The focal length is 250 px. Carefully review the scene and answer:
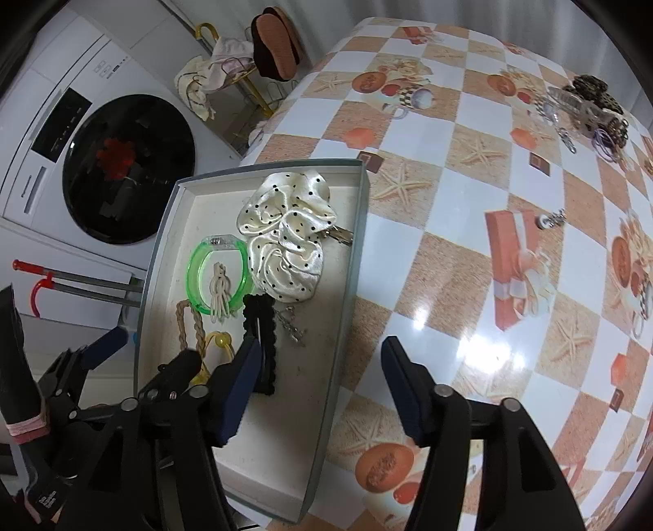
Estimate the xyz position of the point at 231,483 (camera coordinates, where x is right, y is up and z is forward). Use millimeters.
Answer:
(-82, -189, 164)

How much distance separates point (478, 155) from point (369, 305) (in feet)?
0.565

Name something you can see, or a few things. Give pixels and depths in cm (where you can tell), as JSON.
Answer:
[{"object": "black hair clip", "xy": [261, 339]}, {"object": "counter", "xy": [428, 253], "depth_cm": 17.7}]

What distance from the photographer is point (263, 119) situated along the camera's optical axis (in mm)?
1065

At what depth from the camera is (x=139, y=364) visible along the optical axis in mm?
211

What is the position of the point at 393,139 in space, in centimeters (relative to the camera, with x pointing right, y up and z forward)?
(7.0, 13.4, 20.7)

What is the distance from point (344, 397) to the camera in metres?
0.174

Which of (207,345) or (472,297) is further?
(207,345)

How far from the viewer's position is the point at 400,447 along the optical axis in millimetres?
151

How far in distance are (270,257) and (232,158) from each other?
95.5 centimetres

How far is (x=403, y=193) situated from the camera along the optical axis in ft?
0.634

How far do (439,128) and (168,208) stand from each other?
0.976ft

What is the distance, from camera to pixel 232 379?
0.084 metres

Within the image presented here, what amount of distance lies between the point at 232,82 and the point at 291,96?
1.570 feet

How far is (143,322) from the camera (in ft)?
0.714

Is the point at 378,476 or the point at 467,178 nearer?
the point at 378,476

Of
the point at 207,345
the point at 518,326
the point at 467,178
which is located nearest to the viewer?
the point at 518,326

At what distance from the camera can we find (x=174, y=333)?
0.772ft
